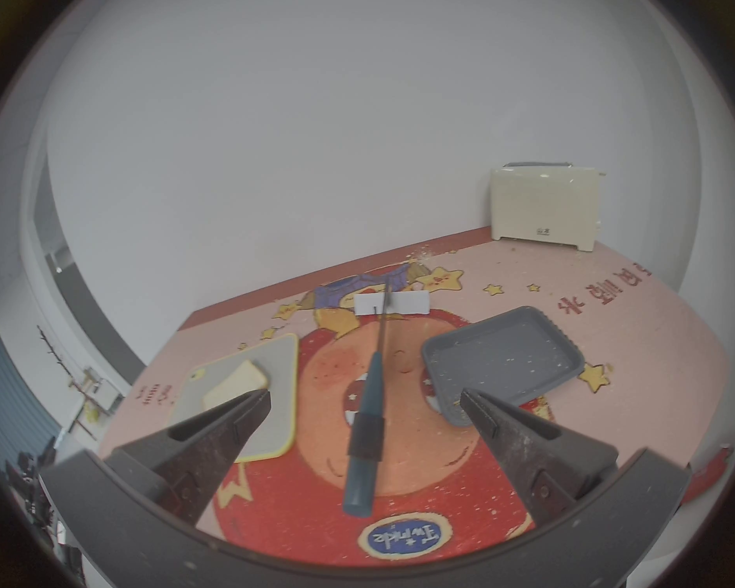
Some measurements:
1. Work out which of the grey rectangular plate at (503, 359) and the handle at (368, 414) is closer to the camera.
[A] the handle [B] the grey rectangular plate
A
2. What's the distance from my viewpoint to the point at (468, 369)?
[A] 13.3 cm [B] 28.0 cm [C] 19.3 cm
C
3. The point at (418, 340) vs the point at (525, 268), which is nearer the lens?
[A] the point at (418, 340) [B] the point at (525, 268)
A
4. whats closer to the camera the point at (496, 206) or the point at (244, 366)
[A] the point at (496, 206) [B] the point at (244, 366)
B
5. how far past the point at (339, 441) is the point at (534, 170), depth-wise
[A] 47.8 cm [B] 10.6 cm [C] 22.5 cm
B
